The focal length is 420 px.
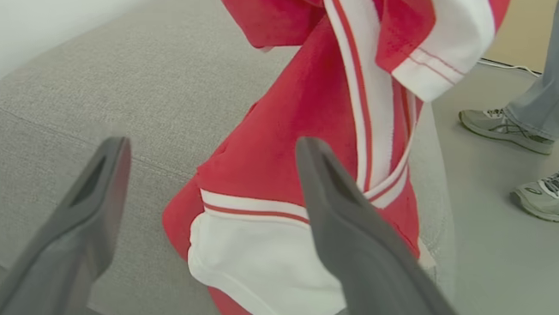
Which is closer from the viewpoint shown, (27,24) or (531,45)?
(27,24)

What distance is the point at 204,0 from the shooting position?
2.294 ft

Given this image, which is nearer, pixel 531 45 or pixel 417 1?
pixel 417 1

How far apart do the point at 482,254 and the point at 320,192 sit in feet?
3.007

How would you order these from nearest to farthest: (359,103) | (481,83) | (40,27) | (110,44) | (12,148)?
(359,103), (12,148), (110,44), (40,27), (481,83)

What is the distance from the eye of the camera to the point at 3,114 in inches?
16.09

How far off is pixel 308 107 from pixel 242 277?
5.61 inches

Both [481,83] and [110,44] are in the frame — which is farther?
[481,83]

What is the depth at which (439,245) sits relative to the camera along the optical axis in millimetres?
419

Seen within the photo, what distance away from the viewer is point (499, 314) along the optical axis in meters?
0.797

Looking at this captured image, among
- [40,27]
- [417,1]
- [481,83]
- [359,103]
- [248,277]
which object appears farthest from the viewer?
[481,83]

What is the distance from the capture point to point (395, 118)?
0.715 feet

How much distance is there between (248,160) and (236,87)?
0.227m

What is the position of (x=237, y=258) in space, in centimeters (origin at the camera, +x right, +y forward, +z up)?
(-3.0, 31.0, -7.0)

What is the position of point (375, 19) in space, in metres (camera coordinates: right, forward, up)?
(0.045, 0.195, 0.064)

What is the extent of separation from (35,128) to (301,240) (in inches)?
11.59

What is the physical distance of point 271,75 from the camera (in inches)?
20.05

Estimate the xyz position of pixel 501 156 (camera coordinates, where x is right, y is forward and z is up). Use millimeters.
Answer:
(588, 1220, 8)

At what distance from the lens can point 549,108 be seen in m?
1.152

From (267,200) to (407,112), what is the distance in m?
0.105

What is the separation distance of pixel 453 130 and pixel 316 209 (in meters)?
1.294

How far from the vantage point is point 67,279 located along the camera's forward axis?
7.4cm

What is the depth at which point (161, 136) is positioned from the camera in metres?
0.404
